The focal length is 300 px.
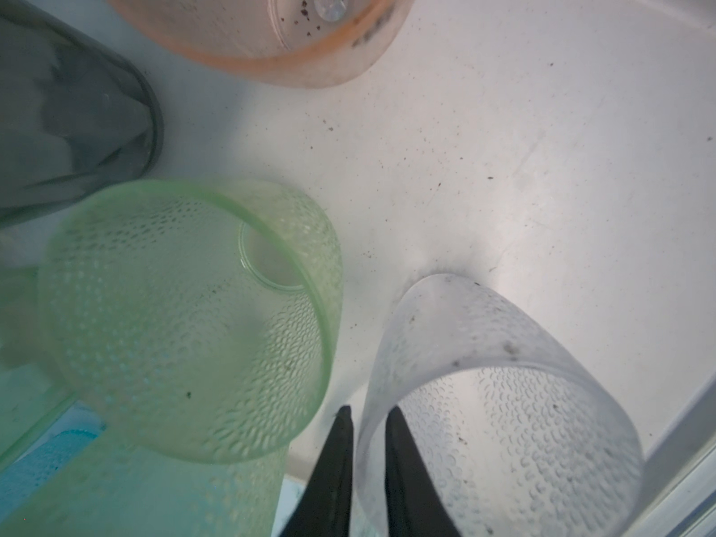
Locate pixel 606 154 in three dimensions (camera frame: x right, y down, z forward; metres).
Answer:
(0.103, -0.044, 0.119)

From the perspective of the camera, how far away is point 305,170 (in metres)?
0.14

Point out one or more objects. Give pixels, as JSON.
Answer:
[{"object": "clear dimpled glass", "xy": [499, 419]}]

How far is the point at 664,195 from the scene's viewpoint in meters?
0.12

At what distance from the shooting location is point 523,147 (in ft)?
0.40

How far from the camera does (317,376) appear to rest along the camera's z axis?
0.08 m

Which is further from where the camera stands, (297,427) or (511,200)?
(511,200)

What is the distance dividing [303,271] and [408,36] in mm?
101

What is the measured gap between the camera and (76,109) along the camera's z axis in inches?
3.64

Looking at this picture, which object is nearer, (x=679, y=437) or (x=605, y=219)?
(x=605, y=219)

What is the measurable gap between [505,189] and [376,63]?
74mm

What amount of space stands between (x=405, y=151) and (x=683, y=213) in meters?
0.12

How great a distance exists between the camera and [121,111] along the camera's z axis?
0.364ft

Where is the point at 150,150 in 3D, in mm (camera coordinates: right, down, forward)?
(-90, -49, 131)

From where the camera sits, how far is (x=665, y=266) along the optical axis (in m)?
0.13

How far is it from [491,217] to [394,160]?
5.0 centimetres

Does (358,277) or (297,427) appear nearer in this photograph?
(297,427)

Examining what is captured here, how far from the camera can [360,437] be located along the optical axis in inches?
3.31
